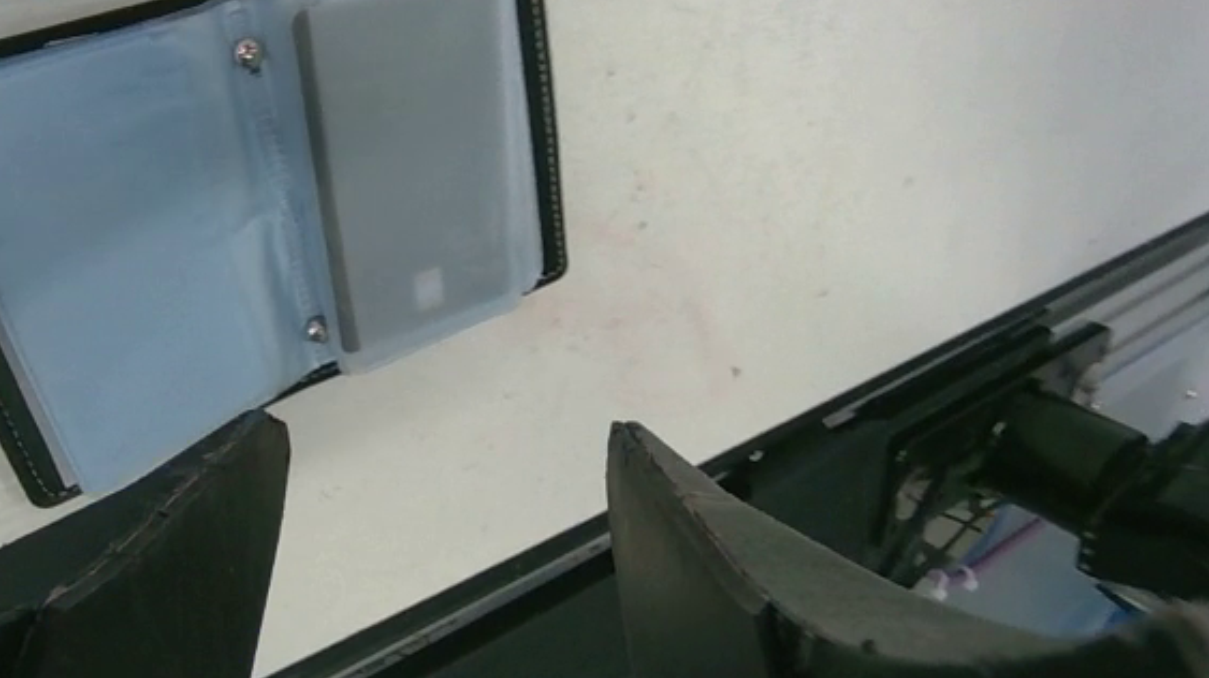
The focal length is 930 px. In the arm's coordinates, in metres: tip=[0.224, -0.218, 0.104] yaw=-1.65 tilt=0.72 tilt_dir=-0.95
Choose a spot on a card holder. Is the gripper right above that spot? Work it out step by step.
Card holder: at (215, 185)
Spot straight below the gripper: (237, 258)
Error right in the image: about -0.002 m
Error up in the image: about 0.018 m
Image right, in the arm's axes = (cos(yaw), sin(yaw)) = (cos(-1.65), sin(-1.65)) = (-0.079, -0.997)
Image up, in the arm's axes = (-sin(yaw), cos(yaw)) = (0.997, -0.079)
Move = error right * image right + error up * image up = -0.002 * (-0.079, -0.997) + 0.018 * (0.997, -0.079) = (0.018, 0.001) m
New position = tip + move = (0.224, -0.218) + (0.018, 0.001) = (0.242, -0.217) m
Distance to move = sqrt(0.018^2 + 0.001^2) = 0.018 m
Lined up (within 0.02 m)? 0.018 < 0.02, so yes
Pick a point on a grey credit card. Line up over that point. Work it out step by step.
Grey credit card: at (400, 50)
Spot straight below the gripper: (237, 258)
Error right in the image: about 0.043 m
Error up in the image: about 0.045 m
Image right, in the arm's axes = (cos(yaw), sin(yaw)) = (cos(-1.65), sin(-1.65)) = (-0.079, -0.997)
Image up, in the arm's axes = (-sin(yaw), cos(yaw)) = (0.997, -0.079)
Move = error right * image right + error up * image up = 0.043 * (-0.079, -0.997) + 0.045 * (0.997, -0.079) = (0.041, -0.046) m
New position = tip + move = (0.224, -0.218) + (0.041, -0.046) = (0.265, -0.264) m
Distance to move = sqrt(0.041^2 + (-0.046)^2) = 0.062 m
Lined up already (within 0.02 m)? 0.062 >= 0.02, so no
